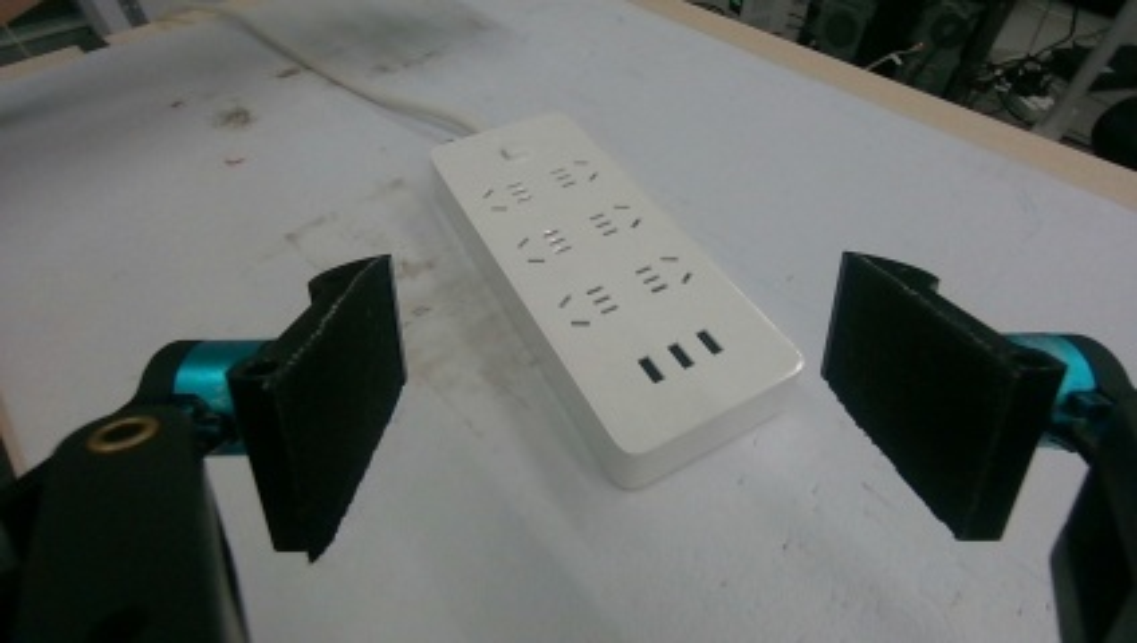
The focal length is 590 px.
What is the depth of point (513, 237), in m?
0.28
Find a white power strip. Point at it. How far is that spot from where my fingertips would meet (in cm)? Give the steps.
Where the fingertips would meet: pixel (613, 354), depth ≈ 11.2 cm
White power strip: pixel (669, 363), depth ≈ 22.9 cm
Ahead = object depth - fingertip depth = 22.9 - 11.2 = 11.7 cm
Right of the fingertips ≈ 3.1 cm
Down from the fingertips ≈ 1.0 cm
Straight-line distance = √(ahead² + right² + down²) = √(11.7² + 3.1² + 1.0²) = 12.1 cm
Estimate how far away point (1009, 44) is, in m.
1.79
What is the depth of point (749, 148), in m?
0.37
